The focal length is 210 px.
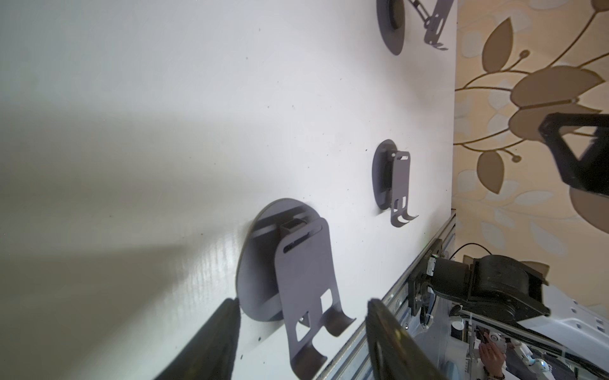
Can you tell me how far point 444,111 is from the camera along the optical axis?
472 millimetres

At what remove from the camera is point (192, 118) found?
0.11m

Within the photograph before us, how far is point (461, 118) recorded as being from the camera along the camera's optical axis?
607 mm

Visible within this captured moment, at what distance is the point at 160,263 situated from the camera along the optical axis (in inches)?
4.12

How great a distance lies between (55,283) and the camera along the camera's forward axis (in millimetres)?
80

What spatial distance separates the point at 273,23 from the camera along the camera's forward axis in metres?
0.14

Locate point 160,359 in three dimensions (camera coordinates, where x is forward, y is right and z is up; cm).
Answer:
(10.7, -7.3, -8.1)

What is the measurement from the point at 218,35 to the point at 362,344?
1.011ft

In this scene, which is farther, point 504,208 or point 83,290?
point 504,208

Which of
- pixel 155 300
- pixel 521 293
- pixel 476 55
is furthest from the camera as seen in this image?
pixel 476 55

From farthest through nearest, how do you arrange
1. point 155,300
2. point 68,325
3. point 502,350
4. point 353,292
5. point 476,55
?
1. point 502,350
2. point 476,55
3. point 353,292
4. point 155,300
5. point 68,325

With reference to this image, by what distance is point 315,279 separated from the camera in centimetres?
15.7

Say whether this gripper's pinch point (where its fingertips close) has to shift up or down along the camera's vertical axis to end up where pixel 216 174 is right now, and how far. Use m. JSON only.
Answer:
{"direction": "up", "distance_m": 0.059}

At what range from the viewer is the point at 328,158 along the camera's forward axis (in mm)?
190

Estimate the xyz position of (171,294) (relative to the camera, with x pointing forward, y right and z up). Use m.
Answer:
(0.109, -0.068, -0.050)

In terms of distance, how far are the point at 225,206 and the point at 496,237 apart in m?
0.76

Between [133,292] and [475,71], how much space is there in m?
0.80

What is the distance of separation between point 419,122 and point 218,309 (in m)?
0.39

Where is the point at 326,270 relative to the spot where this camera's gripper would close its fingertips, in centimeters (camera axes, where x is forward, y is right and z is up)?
(7.0, 1.7, -0.8)

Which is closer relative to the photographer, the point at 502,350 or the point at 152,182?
the point at 152,182

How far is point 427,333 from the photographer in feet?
1.48

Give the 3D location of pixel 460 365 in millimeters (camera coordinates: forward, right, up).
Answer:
(597, 440, -465)

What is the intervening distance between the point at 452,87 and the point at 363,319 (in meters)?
0.54

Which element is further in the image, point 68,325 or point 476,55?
point 476,55

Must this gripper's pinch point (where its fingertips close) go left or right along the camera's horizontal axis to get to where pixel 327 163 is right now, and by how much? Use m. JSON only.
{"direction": "right", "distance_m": 0.021}

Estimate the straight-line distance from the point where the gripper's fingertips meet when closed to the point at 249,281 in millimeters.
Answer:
58

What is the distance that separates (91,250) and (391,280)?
32.3cm
